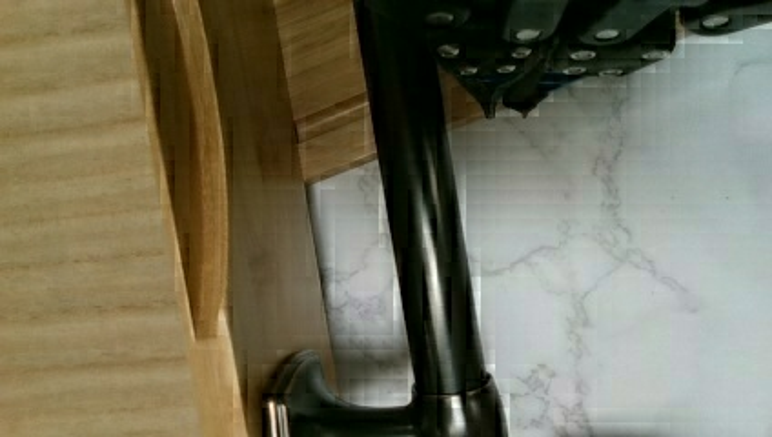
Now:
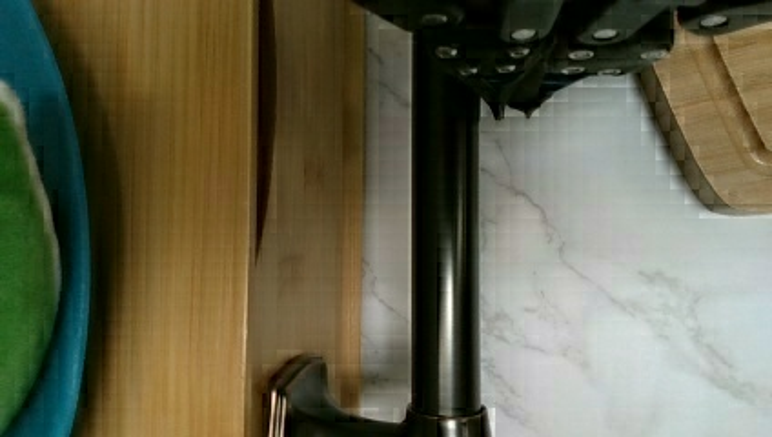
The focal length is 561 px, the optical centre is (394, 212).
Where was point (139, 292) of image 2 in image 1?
out of view
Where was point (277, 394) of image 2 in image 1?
moved
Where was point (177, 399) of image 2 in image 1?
out of view
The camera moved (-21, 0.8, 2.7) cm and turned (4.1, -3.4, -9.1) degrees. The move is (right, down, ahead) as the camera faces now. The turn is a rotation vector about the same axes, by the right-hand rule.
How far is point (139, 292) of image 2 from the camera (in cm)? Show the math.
In image 1: out of view, so can't triangulate
Depth ≈ 14.4 cm
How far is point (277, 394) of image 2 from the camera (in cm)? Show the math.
In image 1: it moved, so can't triangulate
Depth ≈ 14.9 cm
